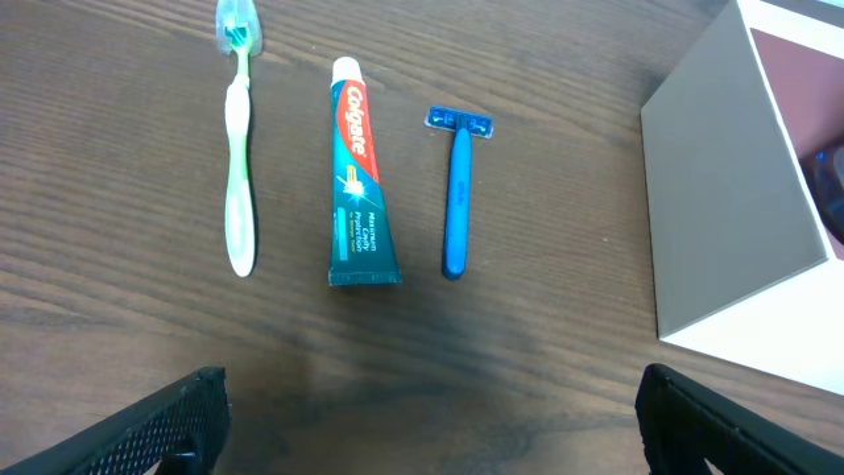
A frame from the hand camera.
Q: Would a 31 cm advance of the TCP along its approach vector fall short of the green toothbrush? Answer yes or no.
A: No.
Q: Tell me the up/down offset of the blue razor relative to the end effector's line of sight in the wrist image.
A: About 1.9 cm up.
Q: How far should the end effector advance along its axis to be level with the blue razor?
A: Estimated 20.0 cm.
